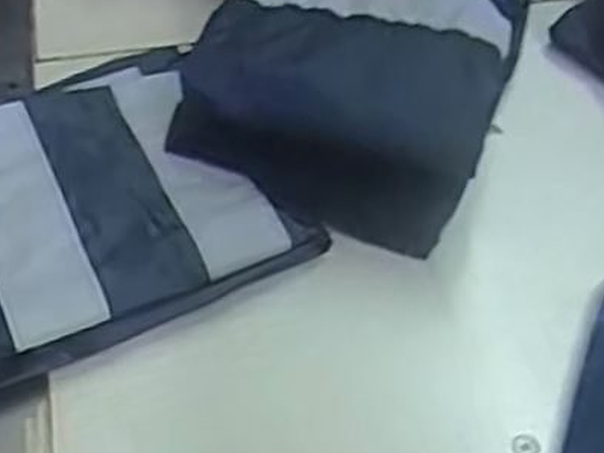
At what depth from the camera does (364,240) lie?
609mm

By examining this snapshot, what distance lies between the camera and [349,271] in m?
0.60

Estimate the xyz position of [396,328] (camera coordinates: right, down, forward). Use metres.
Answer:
(0.053, 0.057, 0.587)

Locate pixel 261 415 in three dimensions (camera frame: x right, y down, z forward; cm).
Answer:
(-2.1, 10.0, 55.1)

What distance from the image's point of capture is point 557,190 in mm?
677

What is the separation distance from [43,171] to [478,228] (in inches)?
10.35

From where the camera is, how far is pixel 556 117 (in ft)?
2.37

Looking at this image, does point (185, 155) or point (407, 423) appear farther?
point (185, 155)

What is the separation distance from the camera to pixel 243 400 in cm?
55.6

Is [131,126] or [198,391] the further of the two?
[131,126]

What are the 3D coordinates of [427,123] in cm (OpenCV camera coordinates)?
(7.2, -5.9, 60.3)

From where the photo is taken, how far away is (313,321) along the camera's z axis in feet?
1.93

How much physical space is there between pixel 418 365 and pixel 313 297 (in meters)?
0.07

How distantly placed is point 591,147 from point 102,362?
0.36 metres

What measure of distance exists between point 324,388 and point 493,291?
0.13m

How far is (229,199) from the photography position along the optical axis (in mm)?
606

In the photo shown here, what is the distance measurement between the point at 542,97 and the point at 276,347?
286mm

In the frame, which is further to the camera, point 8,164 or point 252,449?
point 8,164

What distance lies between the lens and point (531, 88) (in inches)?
28.90

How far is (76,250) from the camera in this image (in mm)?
576

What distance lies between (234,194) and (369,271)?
3.55 inches
